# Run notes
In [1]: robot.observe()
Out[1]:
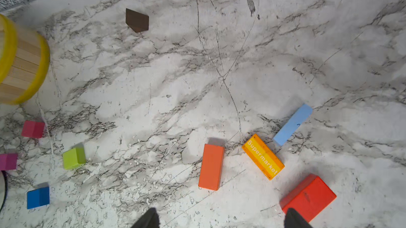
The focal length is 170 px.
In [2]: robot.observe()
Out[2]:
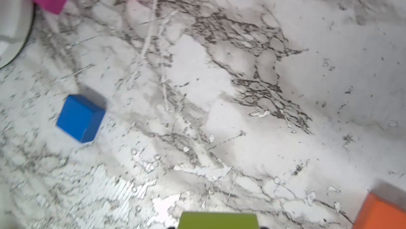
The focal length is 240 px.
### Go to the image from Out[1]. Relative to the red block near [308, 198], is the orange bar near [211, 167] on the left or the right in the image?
Left

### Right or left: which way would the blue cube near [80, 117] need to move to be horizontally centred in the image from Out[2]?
Right

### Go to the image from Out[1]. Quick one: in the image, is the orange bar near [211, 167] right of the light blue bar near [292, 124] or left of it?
Left

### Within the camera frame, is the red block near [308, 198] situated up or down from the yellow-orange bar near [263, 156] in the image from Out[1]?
Down

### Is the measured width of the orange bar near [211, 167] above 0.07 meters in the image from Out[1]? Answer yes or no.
No

